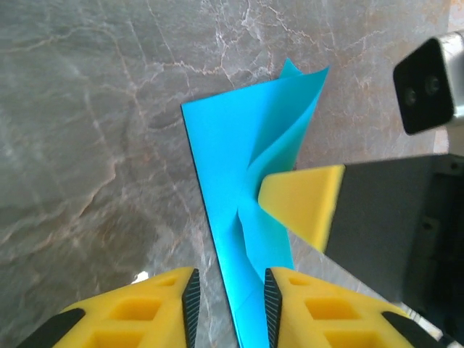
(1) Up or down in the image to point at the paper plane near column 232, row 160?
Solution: up
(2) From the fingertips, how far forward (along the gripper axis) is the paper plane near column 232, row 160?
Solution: 4.3 cm
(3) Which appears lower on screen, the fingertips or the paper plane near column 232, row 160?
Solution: the fingertips
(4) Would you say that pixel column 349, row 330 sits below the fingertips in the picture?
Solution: yes
